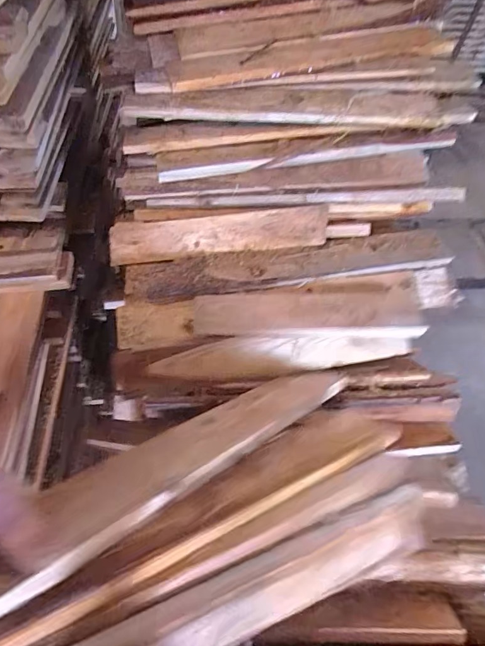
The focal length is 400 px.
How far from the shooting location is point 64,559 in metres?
0.262

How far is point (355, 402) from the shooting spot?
2.285ft

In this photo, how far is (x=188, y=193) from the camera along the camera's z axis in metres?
0.635

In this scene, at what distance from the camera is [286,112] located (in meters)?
0.626

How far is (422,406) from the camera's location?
2.337 ft

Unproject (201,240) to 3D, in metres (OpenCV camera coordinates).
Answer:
(-0.070, -0.139, 0.634)

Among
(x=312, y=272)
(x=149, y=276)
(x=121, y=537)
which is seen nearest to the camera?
(x=121, y=537)

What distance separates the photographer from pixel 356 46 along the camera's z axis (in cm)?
66.6

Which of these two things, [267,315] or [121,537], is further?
[267,315]

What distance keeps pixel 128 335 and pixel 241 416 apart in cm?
21.6

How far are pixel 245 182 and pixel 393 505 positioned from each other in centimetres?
48.7

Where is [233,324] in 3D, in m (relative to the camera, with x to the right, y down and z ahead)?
(-0.018, -0.003, 0.591)

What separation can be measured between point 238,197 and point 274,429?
36.4 cm

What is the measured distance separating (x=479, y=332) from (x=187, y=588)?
7.035 ft

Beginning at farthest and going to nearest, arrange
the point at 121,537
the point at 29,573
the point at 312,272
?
the point at 312,272
the point at 121,537
the point at 29,573

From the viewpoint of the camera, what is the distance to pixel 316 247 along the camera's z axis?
67.1 centimetres

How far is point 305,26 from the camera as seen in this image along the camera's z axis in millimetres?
656

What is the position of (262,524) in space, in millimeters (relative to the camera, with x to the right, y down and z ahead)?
(12, 173, 388)

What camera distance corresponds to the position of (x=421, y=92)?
2.219 ft

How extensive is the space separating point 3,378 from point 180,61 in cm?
55.9

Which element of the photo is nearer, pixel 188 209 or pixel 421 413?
pixel 188 209

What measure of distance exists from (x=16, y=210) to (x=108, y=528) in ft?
1.794

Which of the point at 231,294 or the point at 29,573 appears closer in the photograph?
the point at 29,573
